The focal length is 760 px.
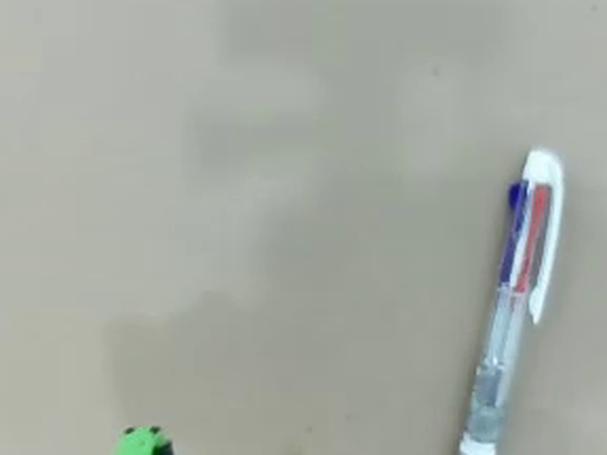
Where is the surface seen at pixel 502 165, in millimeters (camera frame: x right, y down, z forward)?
(58, -18, 217)

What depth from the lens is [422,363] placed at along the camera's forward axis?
22.5 cm

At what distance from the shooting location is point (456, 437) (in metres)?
0.229

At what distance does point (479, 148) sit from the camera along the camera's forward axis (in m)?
0.216

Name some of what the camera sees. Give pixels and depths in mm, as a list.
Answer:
- white pen (502,365): 222 mm

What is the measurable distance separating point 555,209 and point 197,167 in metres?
0.104

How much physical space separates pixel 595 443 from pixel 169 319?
0.142 m

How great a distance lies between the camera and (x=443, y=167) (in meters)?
0.217

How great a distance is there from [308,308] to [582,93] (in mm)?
103

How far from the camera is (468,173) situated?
0.217 meters

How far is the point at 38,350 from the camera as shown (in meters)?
0.224

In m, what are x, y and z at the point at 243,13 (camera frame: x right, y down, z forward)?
(-0.018, -0.060, 0.210)

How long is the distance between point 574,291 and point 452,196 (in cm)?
4.9

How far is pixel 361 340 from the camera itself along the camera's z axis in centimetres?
22.4

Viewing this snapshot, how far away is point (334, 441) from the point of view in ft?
0.752
